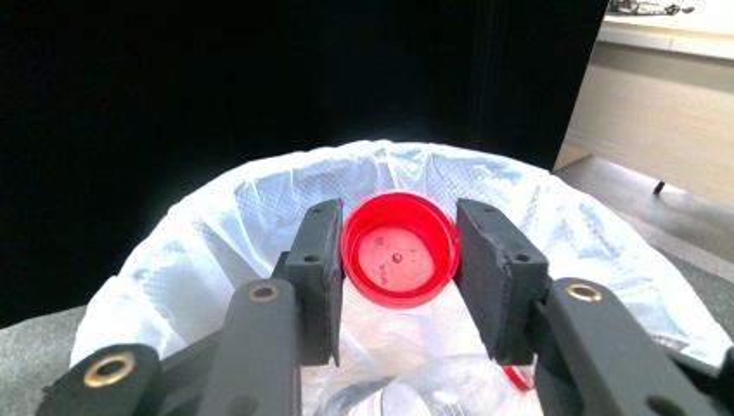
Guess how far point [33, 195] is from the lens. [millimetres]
About 822 mm
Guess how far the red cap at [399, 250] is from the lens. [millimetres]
About 111 mm
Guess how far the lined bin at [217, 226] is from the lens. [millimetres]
About 215 mm
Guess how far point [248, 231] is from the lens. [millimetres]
About 234 mm
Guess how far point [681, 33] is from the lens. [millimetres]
About 1182 mm
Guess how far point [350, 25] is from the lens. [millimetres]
About 1052 mm
